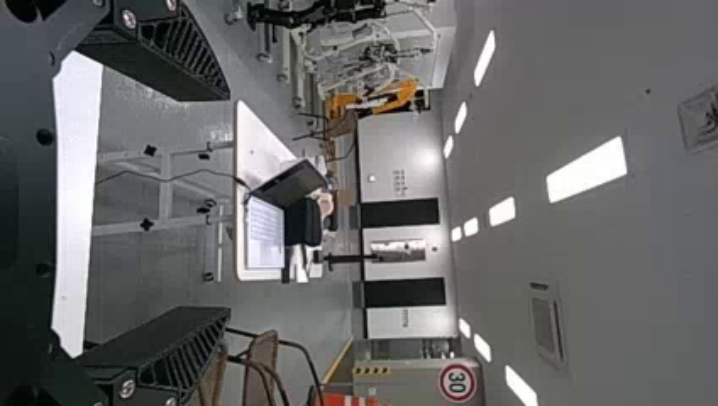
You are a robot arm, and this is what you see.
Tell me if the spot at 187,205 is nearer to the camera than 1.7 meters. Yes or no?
no

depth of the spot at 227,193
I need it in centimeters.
That's 264.8 centimeters.

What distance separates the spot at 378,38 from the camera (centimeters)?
The camera is 516.9 centimeters from the spot at 378,38.

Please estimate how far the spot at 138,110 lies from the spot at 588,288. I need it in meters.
Around 3.285 meters.

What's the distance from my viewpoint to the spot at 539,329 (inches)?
Estimated at 156.1 inches.

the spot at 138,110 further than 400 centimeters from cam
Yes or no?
no

